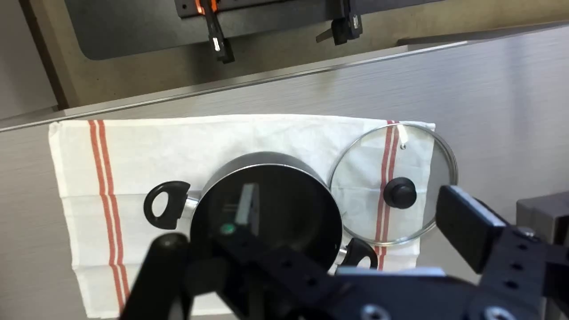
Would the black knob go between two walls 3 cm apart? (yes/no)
no

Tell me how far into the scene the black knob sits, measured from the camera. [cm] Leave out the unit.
61.4

